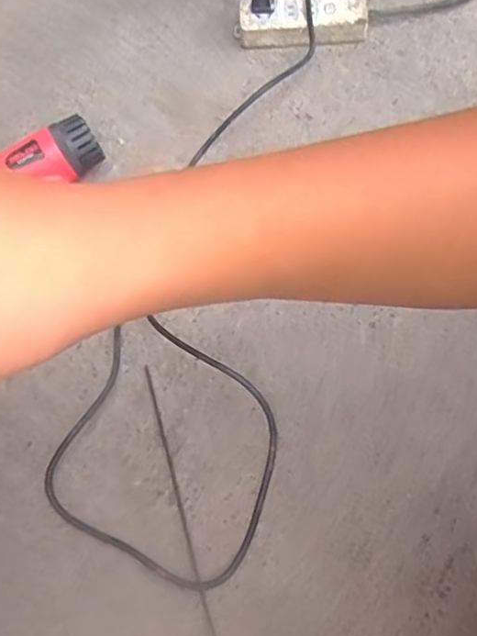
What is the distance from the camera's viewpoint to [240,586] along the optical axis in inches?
20.94

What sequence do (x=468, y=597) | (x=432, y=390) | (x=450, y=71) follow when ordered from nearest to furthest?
(x=468, y=597), (x=432, y=390), (x=450, y=71)

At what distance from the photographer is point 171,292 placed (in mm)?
212

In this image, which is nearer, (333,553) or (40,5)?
(333,553)

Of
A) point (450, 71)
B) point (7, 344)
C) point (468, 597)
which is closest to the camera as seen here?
point (7, 344)

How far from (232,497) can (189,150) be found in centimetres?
37.4

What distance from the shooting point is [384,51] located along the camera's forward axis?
737mm

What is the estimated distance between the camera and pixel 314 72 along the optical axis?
0.720m

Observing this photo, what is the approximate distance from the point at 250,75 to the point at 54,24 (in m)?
0.264

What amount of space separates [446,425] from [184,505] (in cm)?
25.2

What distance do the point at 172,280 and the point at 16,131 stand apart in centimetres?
59.6

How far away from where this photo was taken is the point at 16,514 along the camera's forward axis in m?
0.568

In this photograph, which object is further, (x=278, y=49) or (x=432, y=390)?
(x=278, y=49)

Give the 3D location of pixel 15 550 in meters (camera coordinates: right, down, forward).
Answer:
(-0.197, 0.205, 0.559)

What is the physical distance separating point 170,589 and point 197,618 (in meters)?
0.033

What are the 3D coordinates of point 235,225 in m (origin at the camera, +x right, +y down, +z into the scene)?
(-0.001, -0.031, 0.207)

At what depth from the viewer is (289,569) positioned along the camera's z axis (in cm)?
53.4

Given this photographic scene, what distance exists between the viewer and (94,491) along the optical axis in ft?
1.878

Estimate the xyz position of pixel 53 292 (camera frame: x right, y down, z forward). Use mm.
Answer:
(-58, -8, 197)

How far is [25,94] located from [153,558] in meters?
0.544

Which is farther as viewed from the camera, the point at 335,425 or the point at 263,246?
the point at 335,425

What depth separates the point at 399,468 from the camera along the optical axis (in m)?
0.558

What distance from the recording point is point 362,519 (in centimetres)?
54.5
